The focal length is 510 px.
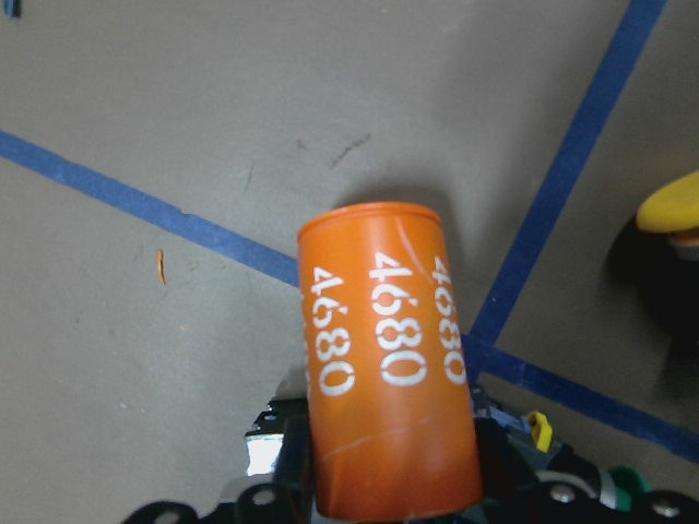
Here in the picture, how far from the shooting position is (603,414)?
0.184 metres

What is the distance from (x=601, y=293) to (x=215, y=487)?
170mm

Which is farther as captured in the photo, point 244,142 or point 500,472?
point 244,142

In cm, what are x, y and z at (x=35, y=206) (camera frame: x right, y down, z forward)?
(-12.3, -2.2, 19.7)

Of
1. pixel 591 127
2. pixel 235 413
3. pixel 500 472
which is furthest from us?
pixel 235 413

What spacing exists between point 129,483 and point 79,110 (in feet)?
0.506

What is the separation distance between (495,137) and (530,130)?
0.011m

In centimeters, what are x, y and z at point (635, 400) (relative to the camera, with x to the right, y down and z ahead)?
(10.1, 4.9, 18.1)

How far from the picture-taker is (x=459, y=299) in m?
0.182

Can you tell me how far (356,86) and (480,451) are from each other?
121 mm

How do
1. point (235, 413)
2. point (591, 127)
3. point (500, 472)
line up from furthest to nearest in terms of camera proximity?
point (235, 413), point (591, 127), point (500, 472)

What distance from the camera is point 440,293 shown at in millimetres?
143

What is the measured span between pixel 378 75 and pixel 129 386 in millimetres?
156

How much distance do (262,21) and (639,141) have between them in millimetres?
131

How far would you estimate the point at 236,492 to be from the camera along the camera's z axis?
0.113 meters

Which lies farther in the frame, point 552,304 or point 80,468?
point 80,468

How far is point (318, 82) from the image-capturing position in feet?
0.568

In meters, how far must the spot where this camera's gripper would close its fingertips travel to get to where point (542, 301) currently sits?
0.072

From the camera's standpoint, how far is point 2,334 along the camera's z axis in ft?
0.690

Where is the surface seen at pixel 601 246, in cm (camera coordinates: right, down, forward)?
(8.4, -0.6, 17.2)

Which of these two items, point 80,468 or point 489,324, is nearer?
point 489,324

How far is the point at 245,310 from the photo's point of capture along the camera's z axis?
194 millimetres

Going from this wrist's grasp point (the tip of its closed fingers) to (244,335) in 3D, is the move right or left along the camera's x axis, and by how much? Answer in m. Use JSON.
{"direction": "left", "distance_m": 0.054}

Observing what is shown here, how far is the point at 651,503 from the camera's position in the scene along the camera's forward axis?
104mm

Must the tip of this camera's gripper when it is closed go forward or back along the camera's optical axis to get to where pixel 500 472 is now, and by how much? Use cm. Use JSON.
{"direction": "back", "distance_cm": 3.1}

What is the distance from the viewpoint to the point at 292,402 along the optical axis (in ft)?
0.646

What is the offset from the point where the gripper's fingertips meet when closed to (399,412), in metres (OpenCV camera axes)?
(-0.001, -0.020, -0.031)
